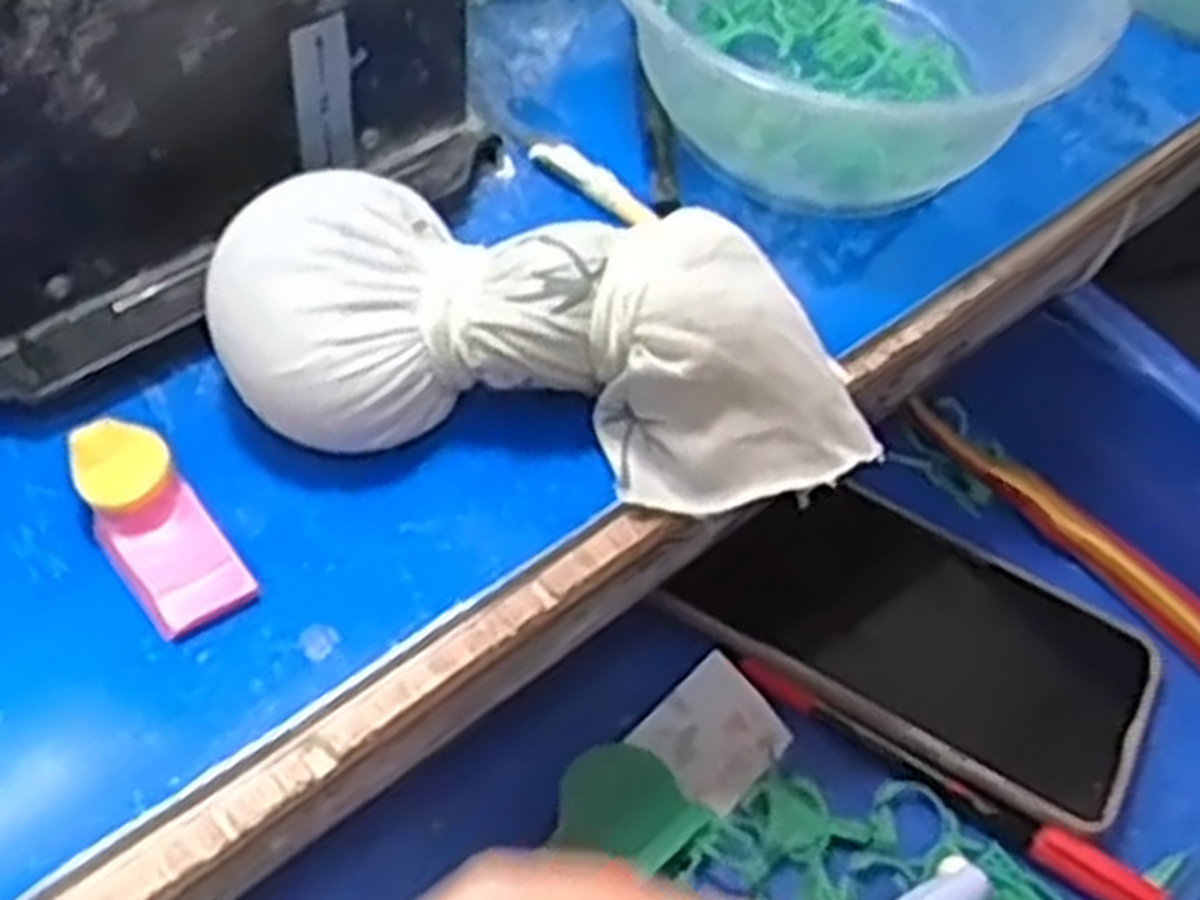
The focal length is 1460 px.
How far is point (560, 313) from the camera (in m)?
0.31
